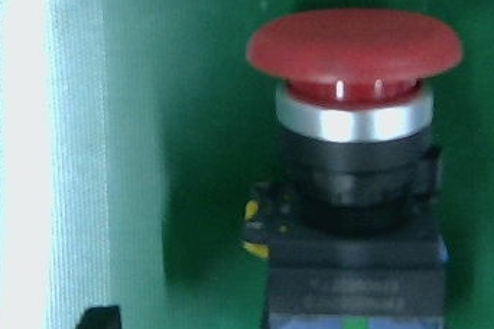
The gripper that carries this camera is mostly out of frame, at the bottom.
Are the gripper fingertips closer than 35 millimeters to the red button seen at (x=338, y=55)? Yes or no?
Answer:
no
